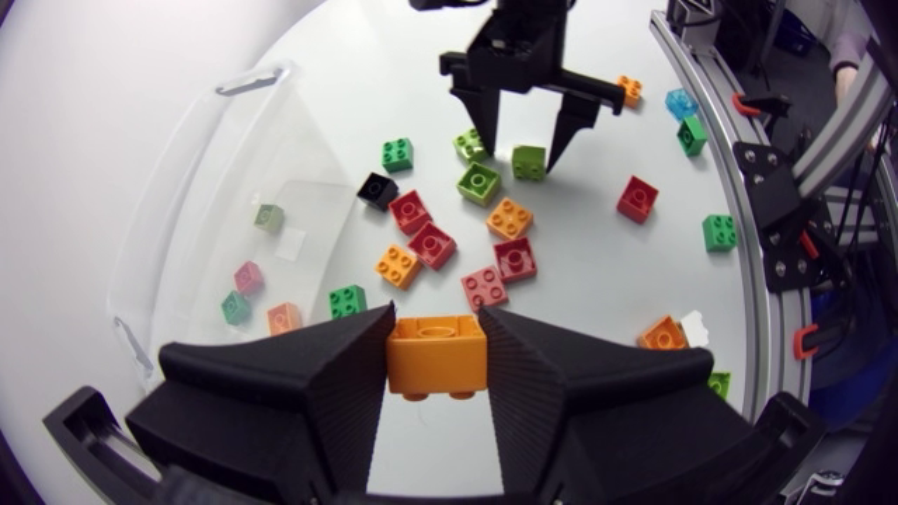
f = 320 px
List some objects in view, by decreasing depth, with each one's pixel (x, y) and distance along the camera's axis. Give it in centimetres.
- green toy brick: [397, 155], 33.9 cm
- red toy brick: [409, 212], 31.8 cm
- green toy brick: [479, 184], 31.0 cm
- red toy brick: [432, 246], 29.7 cm
- green toy brick: [348, 300], 29.0 cm
- green toy brick: [528, 162], 28.2 cm
- red toy brick: [515, 261], 27.2 cm
- red toy brick: [484, 286], 26.0 cm
- red toy brick: [639, 197], 25.3 cm
- green toy brick: [692, 136], 24.9 cm
- green toy brick: [268, 218], 23.6 cm
- green toy brick: [236, 309], 21.2 cm

